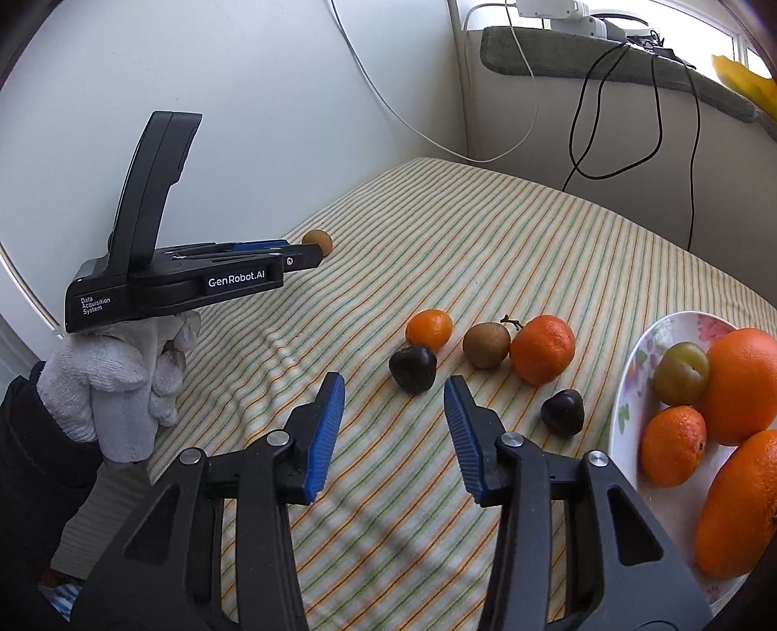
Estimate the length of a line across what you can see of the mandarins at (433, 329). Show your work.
True size ≈ 2.6 cm
Edge pixels: (408, 321), (451, 335)
Size in pixels = √((451 − 408)² + (335 − 321)²) = 45 px
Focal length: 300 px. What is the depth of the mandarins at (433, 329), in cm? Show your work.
Distance from the camera = focal length × true size / size in pixels = 300 × 2.6 / 45 = 17.3 cm
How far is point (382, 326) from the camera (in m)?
0.193
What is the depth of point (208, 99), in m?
0.176
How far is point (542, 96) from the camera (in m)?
0.303
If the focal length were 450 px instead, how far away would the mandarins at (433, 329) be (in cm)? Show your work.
Distance from the camera = focal length × true size / size in pixels = 450 × 2.6 / 45 = 26.0 cm
